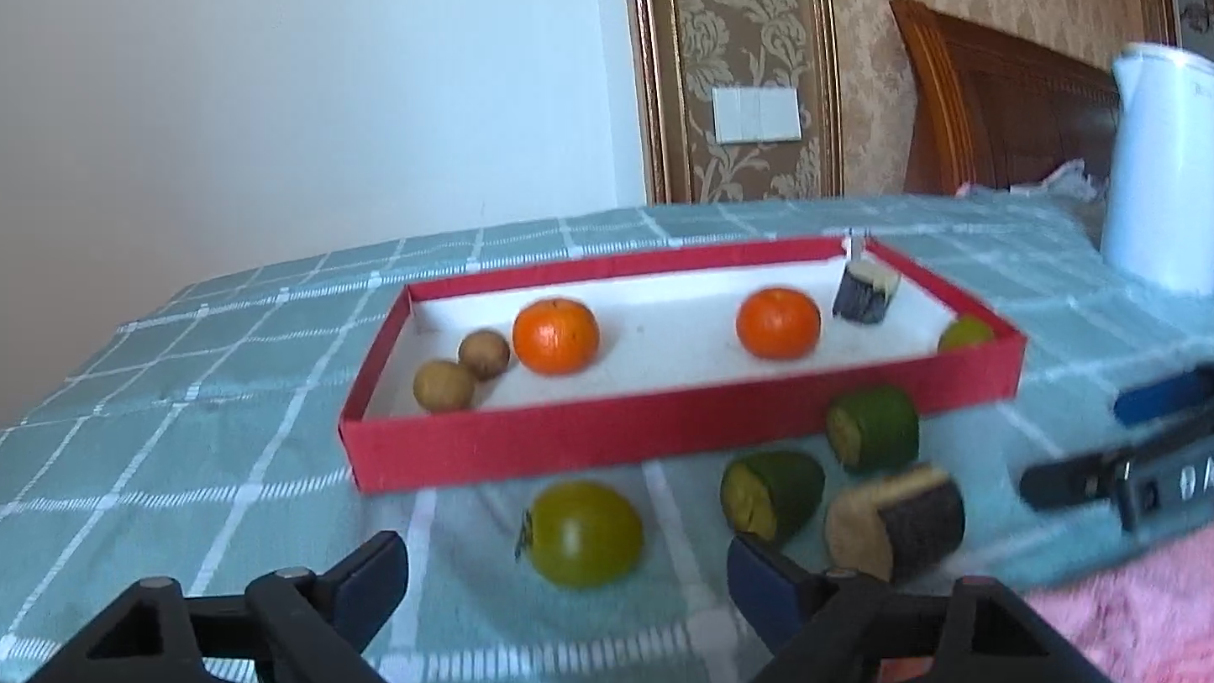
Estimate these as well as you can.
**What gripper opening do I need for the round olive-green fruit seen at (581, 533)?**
3.5 centimetres

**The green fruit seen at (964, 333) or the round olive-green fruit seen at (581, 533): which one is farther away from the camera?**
the green fruit

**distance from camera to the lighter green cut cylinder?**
21.4 centimetres

